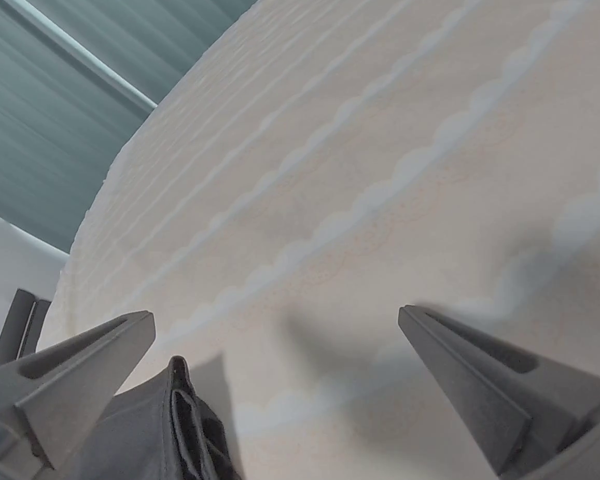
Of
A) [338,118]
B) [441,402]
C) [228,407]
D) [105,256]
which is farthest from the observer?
[105,256]

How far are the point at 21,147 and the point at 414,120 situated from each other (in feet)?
6.98

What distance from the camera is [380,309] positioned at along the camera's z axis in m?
0.12

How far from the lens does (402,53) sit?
167mm

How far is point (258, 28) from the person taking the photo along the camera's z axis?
0.49 metres

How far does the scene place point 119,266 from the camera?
1.125 ft

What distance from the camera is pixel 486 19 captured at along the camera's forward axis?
0.12 m

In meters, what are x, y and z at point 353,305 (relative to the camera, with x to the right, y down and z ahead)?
(0.025, 0.031, 0.126)

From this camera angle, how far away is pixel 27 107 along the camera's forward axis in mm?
958

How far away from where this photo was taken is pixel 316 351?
127mm

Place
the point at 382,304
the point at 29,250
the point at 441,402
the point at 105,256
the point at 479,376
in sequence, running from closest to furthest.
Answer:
1. the point at 479,376
2. the point at 441,402
3. the point at 382,304
4. the point at 105,256
5. the point at 29,250

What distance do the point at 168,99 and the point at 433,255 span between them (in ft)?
3.49

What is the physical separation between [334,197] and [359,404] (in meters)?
0.11

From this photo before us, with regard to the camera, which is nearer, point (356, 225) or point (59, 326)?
point (356, 225)

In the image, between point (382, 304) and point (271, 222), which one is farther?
point (271, 222)

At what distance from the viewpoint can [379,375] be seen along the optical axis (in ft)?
0.35

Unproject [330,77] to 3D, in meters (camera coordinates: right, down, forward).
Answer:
(0.030, -0.144, 0.213)

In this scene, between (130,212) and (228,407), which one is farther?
(130,212)

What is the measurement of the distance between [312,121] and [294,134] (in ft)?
0.06

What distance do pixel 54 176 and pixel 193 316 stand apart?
1985 millimetres

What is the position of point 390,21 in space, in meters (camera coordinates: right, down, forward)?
(0.091, -0.194, 0.191)

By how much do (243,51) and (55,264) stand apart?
2.29m

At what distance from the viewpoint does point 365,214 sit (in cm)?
14.1
